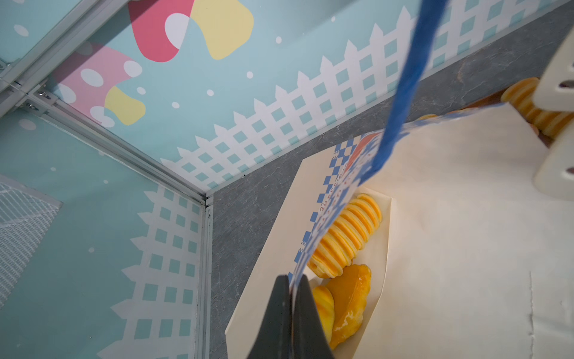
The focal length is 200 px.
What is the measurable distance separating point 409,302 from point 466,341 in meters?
0.058

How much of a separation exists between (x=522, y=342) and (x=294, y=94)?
502mm

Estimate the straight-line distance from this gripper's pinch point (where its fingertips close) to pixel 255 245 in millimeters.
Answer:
396

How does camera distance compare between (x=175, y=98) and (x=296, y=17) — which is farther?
(x=175, y=98)

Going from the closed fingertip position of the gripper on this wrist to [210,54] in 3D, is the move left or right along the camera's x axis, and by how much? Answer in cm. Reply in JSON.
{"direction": "left", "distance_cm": 15.8}

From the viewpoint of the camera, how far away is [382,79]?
1.697 ft

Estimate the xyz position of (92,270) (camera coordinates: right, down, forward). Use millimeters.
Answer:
(-350, 159, 350)

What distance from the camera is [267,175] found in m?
0.556

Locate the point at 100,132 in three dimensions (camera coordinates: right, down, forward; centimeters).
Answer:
(-41.7, -8.2, 43.4)

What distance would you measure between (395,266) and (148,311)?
1.555 feet

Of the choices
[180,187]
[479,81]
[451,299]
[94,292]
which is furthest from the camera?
[180,187]

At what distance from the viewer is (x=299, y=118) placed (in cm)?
54.4

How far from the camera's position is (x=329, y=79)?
48.6cm

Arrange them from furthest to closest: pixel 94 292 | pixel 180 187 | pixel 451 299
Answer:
1. pixel 180 187
2. pixel 94 292
3. pixel 451 299

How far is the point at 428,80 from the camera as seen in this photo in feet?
1.586

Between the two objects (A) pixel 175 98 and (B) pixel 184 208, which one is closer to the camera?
(A) pixel 175 98

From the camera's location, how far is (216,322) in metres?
0.414

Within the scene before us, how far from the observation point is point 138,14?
1.087 feet

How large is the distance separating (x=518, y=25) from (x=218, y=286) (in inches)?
35.50

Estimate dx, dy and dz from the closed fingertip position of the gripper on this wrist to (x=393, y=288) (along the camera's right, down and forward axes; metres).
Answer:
(0.144, 0.100, 0.185)

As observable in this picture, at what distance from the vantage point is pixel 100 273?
358 millimetres

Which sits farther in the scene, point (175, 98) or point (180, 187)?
point (180, 187)

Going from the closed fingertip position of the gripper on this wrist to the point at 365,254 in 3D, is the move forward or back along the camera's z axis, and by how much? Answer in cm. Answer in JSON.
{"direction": "forward", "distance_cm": 21.1}

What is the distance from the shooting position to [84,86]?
38.3 centimetres

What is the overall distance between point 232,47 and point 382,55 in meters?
0.342

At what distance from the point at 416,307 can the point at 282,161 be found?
40.3cm

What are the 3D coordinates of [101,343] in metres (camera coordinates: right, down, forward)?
(-0.308, 0.257, 0.323)
